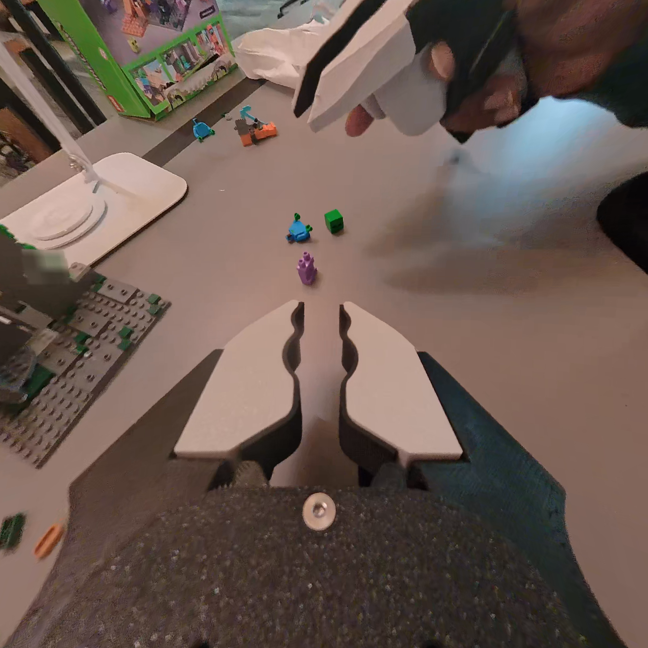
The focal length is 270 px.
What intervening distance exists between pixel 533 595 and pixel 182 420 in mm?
74

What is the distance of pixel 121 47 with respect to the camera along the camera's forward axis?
0.331 m

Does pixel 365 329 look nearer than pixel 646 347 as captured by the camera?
Yes

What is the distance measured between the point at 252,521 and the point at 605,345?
213mm

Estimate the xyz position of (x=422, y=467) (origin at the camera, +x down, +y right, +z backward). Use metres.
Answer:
(0.032, 0.022, -0.060)

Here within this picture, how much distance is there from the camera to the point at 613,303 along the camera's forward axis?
0.172 metres

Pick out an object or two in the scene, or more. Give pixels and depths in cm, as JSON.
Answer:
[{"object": "green box", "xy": [154, 63], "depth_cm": 36.2}, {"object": "blue figure torso", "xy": [298, 230], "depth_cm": 23.1}, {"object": "grey studded baseplate", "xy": [87, 350], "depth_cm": 20.1}, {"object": "white bag", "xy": [280, 59], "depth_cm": 37.0}, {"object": "green cube", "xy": [333, 221], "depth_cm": 22.5}, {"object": "grey desk", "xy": [456, 350], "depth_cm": 17.1}]

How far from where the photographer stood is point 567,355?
6.33 inches

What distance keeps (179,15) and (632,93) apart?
513mm

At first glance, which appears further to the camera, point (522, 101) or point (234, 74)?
point (234, 74)

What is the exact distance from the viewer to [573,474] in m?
0.133

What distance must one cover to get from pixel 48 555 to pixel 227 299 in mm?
173

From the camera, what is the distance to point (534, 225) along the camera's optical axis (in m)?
0.211

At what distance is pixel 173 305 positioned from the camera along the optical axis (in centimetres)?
21.7

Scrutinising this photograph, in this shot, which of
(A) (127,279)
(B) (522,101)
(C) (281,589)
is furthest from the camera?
(A) (127,279)

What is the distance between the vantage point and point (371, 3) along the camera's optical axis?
13.5cm

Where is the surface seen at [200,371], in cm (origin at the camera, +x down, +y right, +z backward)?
(1.5, -3.8, -8.4)

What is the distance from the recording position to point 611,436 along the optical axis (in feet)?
0.454
